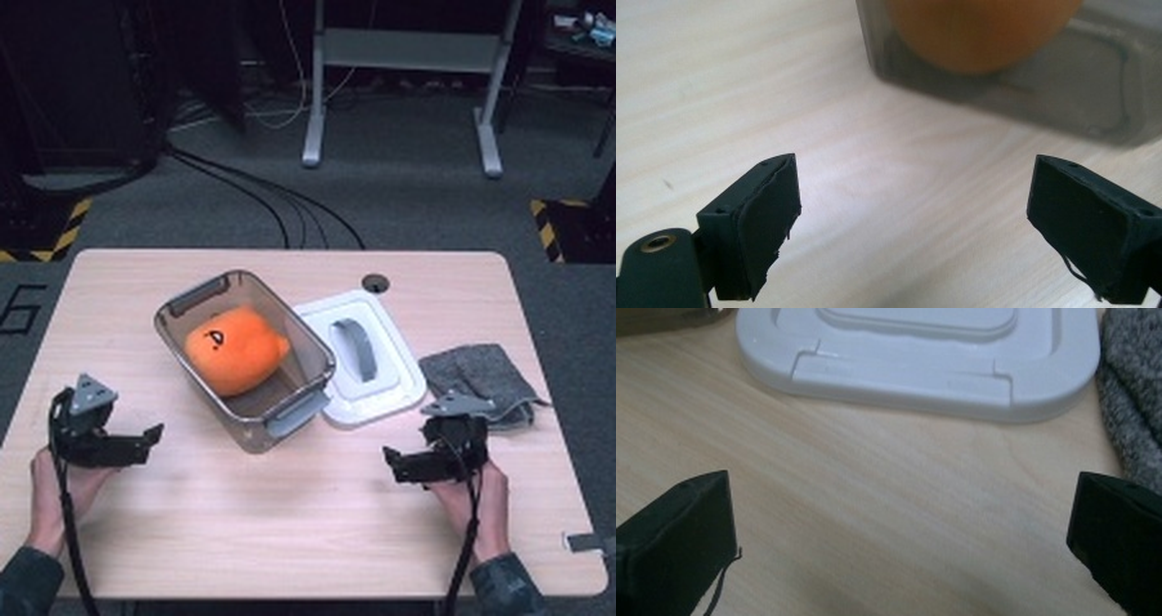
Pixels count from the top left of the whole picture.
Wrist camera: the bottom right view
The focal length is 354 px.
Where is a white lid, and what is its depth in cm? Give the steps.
Pixel: (916, 337)
Edge pixels: (740, 343), (1098, 343)
Size in pixels = 1098 - 740 = 358 px
Physical size: about 15.9 cm
Depth = focal length * physical size / size in pixels = 354 * 15.9 / 358 = 15.7 cm
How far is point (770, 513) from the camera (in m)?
0.136
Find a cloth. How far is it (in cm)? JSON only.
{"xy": [1159, 410], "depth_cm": 13.1}
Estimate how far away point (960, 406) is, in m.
0.149
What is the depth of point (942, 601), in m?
0.120
